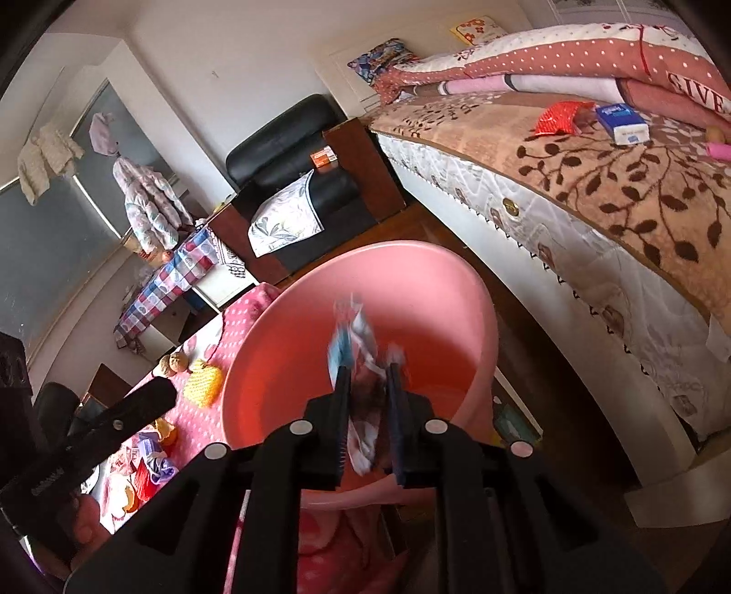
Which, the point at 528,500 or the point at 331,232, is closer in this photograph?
the point at 528,500

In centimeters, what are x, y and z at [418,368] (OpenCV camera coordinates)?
(6.1, 8.0, 32.7)

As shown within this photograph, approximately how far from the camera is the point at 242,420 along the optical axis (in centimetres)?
20.4

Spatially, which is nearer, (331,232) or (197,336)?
(197,336)

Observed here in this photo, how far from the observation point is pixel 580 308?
33.9cm

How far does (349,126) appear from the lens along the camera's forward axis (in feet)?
3.559

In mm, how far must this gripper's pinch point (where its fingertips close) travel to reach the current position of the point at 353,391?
16

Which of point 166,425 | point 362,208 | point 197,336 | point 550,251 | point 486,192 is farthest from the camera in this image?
point 362,208

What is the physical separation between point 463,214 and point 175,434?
2.578 feet

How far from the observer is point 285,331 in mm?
281

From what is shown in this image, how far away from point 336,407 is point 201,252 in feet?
5.177

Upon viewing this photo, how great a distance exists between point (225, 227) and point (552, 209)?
1.399m

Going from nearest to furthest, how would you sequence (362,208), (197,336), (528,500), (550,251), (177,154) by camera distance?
1. (528,500)
2. (550,251)
3. (197,336)
4. (362,208)
5. (177,154)

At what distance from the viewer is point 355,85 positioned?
138.6cm

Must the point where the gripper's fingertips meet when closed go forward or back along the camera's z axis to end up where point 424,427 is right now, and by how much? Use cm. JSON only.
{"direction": "back", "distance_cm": 5.3}

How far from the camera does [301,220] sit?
4.184 ft

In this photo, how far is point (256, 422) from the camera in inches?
8.49

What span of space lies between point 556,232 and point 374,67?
1.626 m

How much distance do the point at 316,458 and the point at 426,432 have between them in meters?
0.033

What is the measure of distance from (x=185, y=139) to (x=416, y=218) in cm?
167.3

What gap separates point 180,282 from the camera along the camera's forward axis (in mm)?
1404

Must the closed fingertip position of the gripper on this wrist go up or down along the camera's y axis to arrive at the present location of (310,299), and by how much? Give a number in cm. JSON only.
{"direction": "up", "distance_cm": 3.9}

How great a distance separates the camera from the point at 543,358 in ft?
1.753

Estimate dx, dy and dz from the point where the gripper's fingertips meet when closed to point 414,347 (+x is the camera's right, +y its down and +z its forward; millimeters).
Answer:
(52, 16, 185)

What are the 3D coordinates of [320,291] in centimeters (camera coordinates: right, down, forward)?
(-4.8, -1.0, 28.6)

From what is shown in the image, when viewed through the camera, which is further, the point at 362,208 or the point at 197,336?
the point at 362,208

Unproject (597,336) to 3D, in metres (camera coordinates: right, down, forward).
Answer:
(0.345, 0.053, 0.314)
